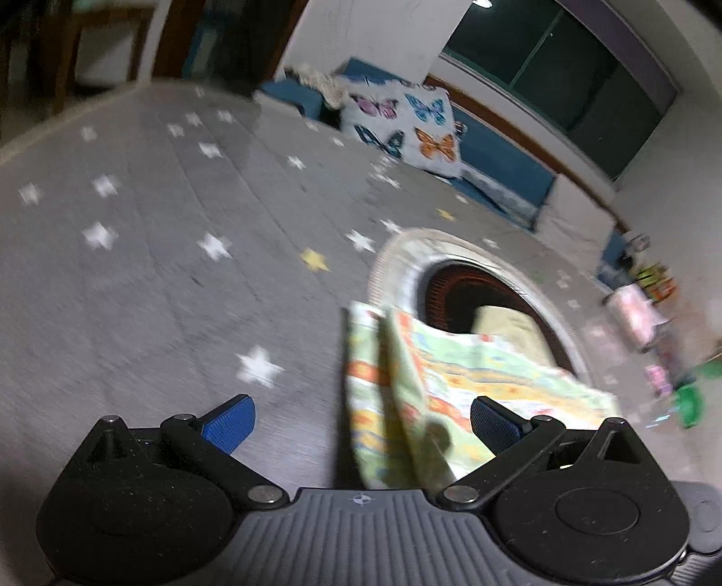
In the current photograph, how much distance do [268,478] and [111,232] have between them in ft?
0.638

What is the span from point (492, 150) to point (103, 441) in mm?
1988

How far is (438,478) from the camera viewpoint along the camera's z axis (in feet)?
0.462

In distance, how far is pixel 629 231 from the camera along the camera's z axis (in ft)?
6.729

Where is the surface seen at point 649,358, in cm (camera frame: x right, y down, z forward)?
(65.8, 9.7, 55.8)

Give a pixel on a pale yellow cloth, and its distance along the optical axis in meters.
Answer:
(510, 325), 0.311 meters

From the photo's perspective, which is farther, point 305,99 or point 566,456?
point 305,99

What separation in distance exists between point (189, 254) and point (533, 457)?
0.731 feet

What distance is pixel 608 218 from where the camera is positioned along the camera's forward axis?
1717 millimetres

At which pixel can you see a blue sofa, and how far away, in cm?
(505,176), 170.3 cm

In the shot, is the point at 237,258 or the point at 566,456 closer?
the point at 566,456

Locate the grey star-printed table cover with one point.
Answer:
[158,252]

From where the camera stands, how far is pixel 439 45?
1.340 m

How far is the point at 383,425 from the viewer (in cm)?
17.7

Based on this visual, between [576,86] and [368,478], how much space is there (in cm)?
306.8

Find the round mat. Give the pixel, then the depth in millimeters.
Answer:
(397, 257), 311 millimeters

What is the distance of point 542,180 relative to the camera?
66.51 inches

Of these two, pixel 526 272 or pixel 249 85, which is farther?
pixel 249 85

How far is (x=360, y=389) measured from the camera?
18.7 centimetres

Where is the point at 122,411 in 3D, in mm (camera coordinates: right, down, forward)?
(-116, 46, 126)

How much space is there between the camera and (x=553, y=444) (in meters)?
0.079
